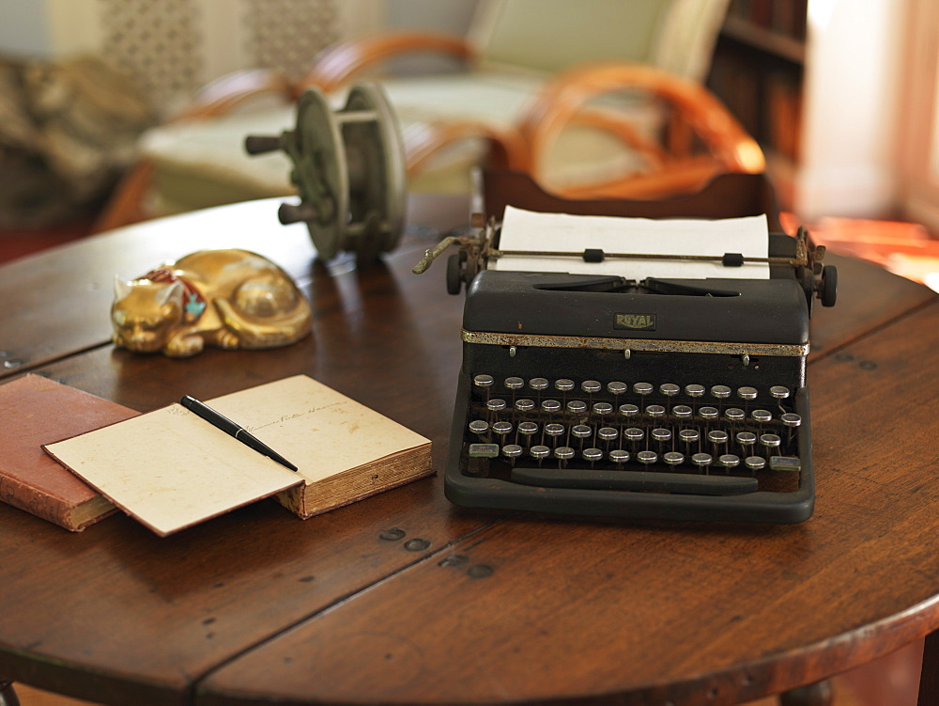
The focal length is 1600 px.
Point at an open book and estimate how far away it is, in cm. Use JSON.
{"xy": [231, 471], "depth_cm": 114.7}
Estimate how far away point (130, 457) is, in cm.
116.6
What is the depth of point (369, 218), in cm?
160.8
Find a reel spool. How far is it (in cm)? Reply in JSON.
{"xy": [344, 172], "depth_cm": 154.8}
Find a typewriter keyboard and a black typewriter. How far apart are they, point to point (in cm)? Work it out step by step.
Typewriter keyboard: pixel (632, 433), depth ≈ 116.8 cm
Black typewriter: pixel (635, 388), depth ≈ 119.6 cm
Difference across the image ≈ 3.3 cm
Depth difference = 119.6 − 116.8 = 2.8 cm
Total distance = √(difference across the image² + depth difference²) = √(3.3² + 2.8²) = 4.3 cm
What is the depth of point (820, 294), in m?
1.259
